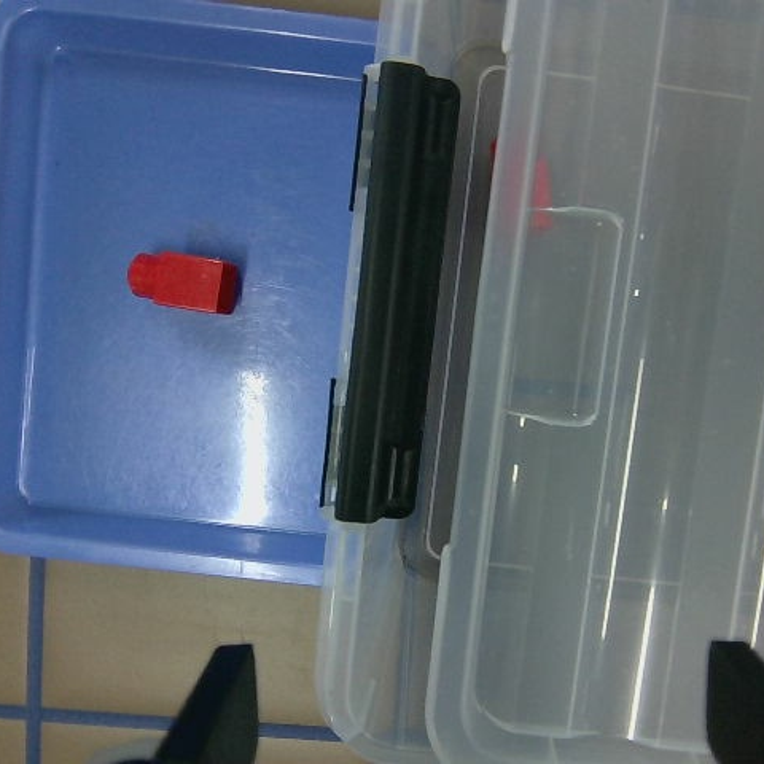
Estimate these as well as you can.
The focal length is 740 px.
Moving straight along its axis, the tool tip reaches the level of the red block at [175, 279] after 27.9 cm.
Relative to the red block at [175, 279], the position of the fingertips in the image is lower.
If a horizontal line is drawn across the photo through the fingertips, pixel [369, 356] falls above it.
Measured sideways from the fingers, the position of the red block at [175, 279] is 16.0 cm left.
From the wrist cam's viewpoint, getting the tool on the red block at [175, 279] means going up.
